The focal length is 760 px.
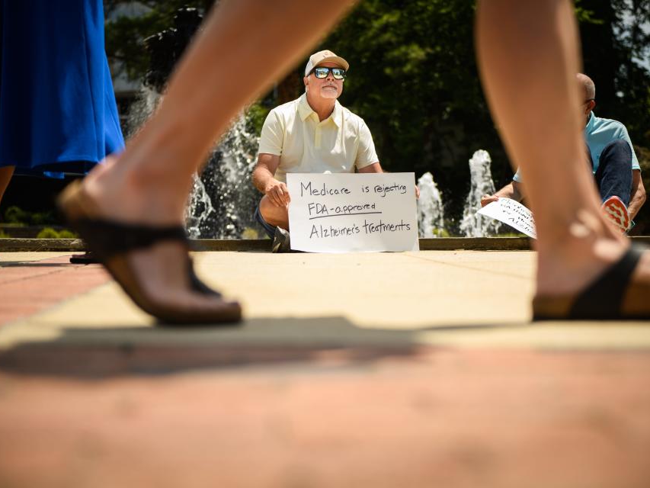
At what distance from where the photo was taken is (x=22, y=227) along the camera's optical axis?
1412cm

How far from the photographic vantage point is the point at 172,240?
133 centimetres

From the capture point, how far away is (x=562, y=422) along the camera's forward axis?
0.76m

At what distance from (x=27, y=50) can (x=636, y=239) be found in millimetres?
4567

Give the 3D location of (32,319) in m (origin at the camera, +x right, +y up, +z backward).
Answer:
(-0.53, -0.14, -1.37)

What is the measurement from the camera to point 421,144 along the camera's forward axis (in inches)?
849

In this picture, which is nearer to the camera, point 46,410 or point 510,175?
point 46,410

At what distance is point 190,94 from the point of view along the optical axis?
1319 millimetres

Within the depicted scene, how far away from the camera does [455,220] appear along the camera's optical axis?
14.7m

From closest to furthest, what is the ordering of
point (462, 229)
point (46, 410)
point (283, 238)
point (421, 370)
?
1. point (46, 410)
2. point (421, 370)
3. point (283, 238)
4. point (462, 229)

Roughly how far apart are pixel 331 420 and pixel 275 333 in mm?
482

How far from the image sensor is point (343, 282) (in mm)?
2293

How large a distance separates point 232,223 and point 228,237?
0.49 meters

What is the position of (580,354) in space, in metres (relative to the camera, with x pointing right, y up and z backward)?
(0.35, -0.15, -1.06)

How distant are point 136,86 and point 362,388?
1069 inches

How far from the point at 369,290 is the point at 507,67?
0.76 metres

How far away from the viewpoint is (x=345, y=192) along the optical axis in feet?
17.2

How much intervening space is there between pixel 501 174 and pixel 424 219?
315 inches

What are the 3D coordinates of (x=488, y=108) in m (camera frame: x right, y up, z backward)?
(4.39, 3.64, -20.56)

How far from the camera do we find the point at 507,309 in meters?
1.63

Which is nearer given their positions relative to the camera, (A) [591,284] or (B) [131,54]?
(A) [591,284]

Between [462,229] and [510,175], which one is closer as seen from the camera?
[462,229]

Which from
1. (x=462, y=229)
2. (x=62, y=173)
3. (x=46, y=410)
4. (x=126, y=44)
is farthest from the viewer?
(x=126, y=44)
